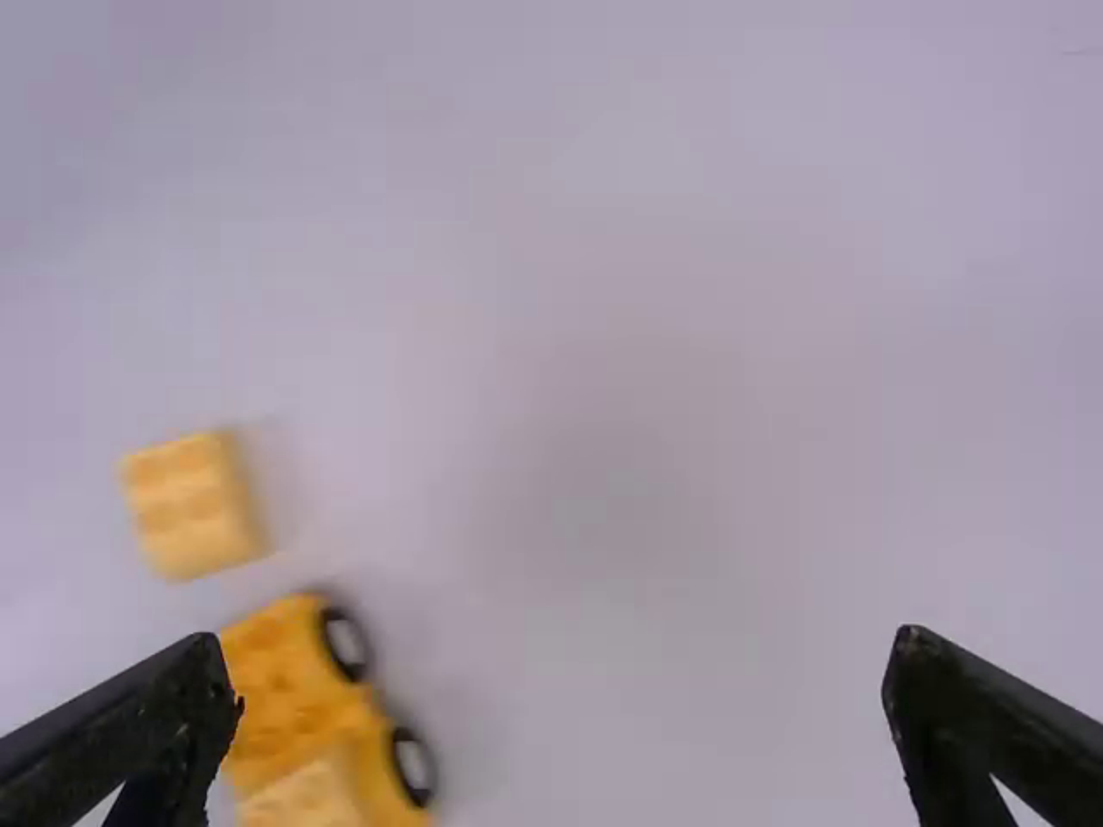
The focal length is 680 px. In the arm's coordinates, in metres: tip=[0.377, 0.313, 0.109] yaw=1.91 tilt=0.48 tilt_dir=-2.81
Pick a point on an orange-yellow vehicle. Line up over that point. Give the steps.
Orange-yellow vehicle: at (319, 757)
Where the gripper would land: (556, 531)
Error right in the image ≈ -0.072 m
Error up in the image ≈ -0.063 m
Image right, in the arm's axes = (cos(yaw), sin(yaw)) = (cos(1.91), sin(1.91)) = (-0.333, 0.943)
Image up, in the arm's axes = (-sin(yaw), cos(yaw)) = (-0.943, -0.333)
Move = error right * image right + error up * image up = -0.072 * (-0.333, 0.943) + (-0.063) * (-0.943, -0.333) = (0.083, -0.047) m
Goal = tip + move = (0.377, 0.313) + (0.083, -0.047) = (0.460, 0.266) m
Length of the move = sqrt(0.083^2 + (-0.047)^2) = 0.095 m
Lined up to begin with (within 0.02 m)? 0.095 >= 0.02, so no
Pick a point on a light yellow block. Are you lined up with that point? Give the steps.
Light yellow block: at (185, 486)
Where the gripper would land: (556, 531)
Error right in the image ≈ -0.120 m
Error up in the image ≈ 0.018 m
Image right, in the arm's axes = (cos(yaw), sin(yaw)) = (cos(1.91), sin(1.91)) = (-0.333, 0.943)
Image up, in the arm's axes = (-sin(yaw), cos(yaw)) = (-0.943, -0.333)
Move = error right * image right + error up * image up = -0.120 * (-0.333, 0.943) + 0.018 * (-0.943, -0.333) = (0.023, -0.119) m
Goal = tip + move = (0.377, 0.313) + (0.023, -0.119) = (0.400, 0.194) m
Length of the move = sqrt(0.023^2 + (-0.119)^2) = 0.121 m
Lined up (within 0.02 m)? 0.121 >= 0.02, so no
